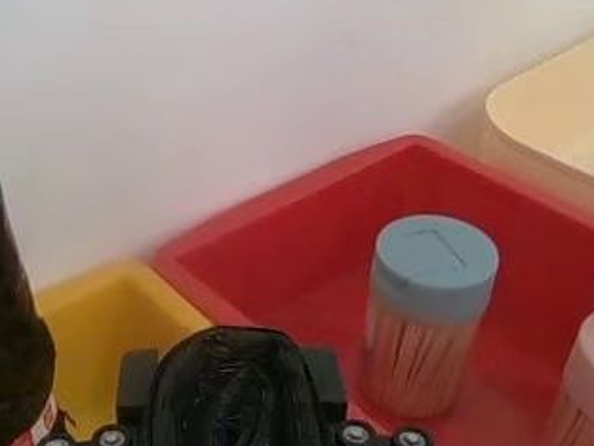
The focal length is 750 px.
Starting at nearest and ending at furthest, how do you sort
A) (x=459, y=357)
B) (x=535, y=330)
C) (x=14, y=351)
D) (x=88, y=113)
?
(x=14, y=351), (x=88, y=113), (x=459, y=357), (x=535, y=330)

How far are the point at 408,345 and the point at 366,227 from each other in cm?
12.0

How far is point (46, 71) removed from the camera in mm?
269

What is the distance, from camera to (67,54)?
10.77 inches

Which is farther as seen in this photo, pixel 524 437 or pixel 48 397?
pixel 524 437

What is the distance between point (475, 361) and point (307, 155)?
0.137m

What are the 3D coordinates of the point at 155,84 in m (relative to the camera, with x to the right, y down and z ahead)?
(-0.058, -0.056, 0.307)

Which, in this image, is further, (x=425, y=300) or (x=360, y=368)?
(x=360, y=368)

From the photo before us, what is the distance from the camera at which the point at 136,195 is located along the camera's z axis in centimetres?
32.2

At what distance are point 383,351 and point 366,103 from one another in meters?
0.142

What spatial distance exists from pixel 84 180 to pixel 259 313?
13.2cm

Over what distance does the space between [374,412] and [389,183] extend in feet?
0.446

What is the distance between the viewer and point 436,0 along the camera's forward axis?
41.8cm

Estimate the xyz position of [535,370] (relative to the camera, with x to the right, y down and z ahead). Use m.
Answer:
(0.120, 0.075, 0.389)

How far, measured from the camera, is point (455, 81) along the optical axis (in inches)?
18.20

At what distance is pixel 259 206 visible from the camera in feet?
1.229

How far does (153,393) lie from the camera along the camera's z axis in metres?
0.155

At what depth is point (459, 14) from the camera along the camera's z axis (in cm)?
43.8

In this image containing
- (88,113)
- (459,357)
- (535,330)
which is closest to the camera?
(88,113)

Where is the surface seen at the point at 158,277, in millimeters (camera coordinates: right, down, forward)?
(-61, 24, 328)

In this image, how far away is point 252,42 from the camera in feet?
1.109

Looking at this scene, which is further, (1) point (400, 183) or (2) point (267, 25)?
(1) point (400, 183)

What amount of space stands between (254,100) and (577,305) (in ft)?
0.606
